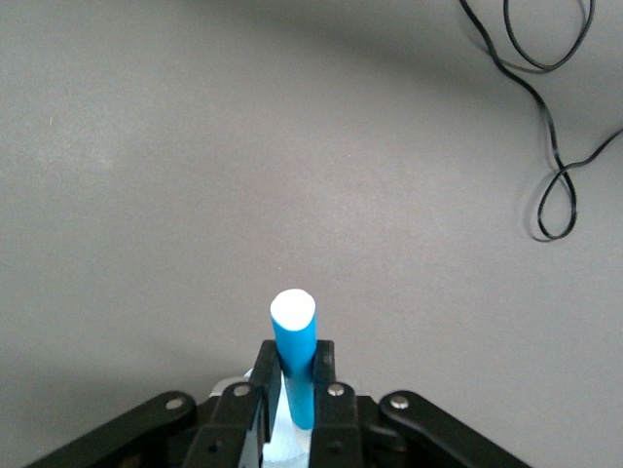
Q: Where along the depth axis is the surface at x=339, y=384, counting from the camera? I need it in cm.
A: 12.2
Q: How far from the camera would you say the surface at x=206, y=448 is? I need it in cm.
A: 8.7
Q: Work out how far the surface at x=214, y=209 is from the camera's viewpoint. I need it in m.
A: 0.326
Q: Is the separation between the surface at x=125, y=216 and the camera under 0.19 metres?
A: no
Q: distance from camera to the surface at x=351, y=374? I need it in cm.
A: 32.1
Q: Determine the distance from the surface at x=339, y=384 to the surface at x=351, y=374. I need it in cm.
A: 21.2
